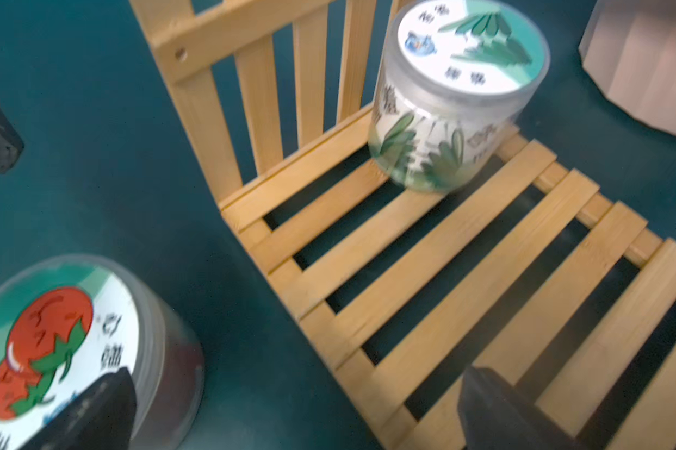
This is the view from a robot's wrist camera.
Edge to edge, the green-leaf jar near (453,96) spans 78 millimeters.
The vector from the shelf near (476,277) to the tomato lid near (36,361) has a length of 230 millimeters.
